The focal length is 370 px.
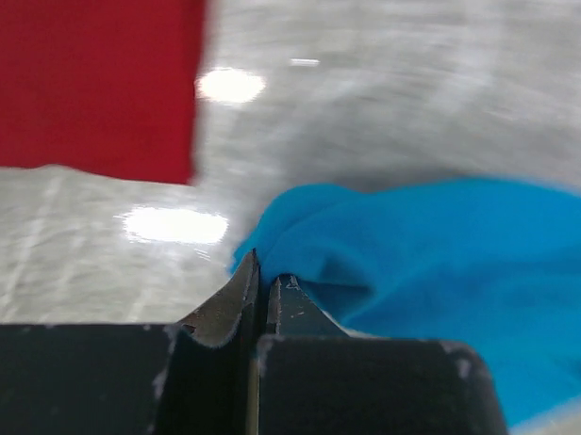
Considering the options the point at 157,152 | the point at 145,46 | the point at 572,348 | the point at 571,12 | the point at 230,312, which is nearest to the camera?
the point at 230,312

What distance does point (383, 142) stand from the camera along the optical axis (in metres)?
0.319

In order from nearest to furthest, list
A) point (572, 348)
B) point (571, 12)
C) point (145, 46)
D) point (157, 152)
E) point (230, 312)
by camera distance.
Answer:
point (230, 312) → point (145, 46) → point (157, 152) → point (571, 12) → point (572, 348)

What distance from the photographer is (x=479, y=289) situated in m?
0.336

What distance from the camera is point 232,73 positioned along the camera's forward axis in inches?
11.51

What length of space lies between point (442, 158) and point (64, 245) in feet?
1.122

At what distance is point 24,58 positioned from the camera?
0.257 metres

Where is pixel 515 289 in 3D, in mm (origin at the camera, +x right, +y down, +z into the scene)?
(210, 67, 344)

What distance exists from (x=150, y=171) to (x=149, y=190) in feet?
0.098

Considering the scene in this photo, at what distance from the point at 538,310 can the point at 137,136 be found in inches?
15.41

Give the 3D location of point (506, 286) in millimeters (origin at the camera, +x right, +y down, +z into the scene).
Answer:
(199, 64, 341)

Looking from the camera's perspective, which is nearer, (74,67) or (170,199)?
(74,67)

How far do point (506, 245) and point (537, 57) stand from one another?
0.161 m

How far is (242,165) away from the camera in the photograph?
313 millimetres

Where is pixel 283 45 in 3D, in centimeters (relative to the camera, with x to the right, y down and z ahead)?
(-0.6, -13.6, 29.0)

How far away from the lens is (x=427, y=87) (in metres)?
0.309

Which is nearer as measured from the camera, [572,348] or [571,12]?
[571,12]

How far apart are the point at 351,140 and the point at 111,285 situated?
251 mm

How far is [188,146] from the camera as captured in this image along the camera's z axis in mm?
284

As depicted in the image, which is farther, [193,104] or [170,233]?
[170,233]

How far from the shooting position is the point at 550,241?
0.332 m

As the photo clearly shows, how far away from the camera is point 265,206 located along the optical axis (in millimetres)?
326

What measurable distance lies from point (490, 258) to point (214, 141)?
0.263 meters
